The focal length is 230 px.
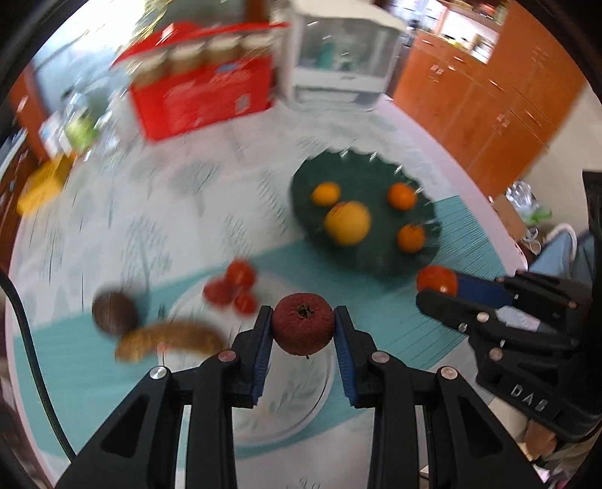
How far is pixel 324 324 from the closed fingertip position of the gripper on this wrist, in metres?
0.029

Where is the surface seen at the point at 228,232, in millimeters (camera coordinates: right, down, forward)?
(-95, -30, 301)

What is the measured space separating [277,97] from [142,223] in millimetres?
446

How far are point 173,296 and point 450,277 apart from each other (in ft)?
0.935

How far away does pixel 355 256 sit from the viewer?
28.9cm

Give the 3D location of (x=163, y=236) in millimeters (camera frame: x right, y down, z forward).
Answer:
(-191, -25, 285)

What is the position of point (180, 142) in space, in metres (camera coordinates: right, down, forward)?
(-0.239, -0.226, 0.380)

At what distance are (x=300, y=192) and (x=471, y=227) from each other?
0.352 m

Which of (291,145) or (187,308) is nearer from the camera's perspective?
(187,308)

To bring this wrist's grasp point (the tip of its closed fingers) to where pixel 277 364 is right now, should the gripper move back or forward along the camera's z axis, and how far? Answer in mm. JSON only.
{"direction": "forward", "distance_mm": 103}

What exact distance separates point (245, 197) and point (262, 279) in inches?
5.20

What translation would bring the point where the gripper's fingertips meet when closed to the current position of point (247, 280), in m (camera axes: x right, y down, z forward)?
(-0.059, -0.006, 0.125)

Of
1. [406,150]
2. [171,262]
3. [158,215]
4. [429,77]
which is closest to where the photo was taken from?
[171,262]

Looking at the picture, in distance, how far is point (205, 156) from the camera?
36.6cm

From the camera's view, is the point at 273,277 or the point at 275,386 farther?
the point at 273,277

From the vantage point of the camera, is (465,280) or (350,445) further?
(350,445)

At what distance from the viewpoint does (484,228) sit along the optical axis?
378 millimetres

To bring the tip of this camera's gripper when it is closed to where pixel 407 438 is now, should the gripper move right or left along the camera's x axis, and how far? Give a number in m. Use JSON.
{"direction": "right", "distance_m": 0.028}

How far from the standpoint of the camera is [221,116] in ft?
1.327

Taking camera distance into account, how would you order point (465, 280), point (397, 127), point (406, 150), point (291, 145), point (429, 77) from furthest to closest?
point (429, 77) > point (397, 127) > point (406, 150) > point (291, 145) > point (465, 280)

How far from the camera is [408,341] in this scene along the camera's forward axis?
0.855 feet

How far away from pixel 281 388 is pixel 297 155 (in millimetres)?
362

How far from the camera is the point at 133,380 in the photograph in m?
0.195

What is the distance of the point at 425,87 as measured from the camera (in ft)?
4.546

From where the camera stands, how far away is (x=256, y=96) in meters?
0.400

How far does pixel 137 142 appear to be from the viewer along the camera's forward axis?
0.376 m
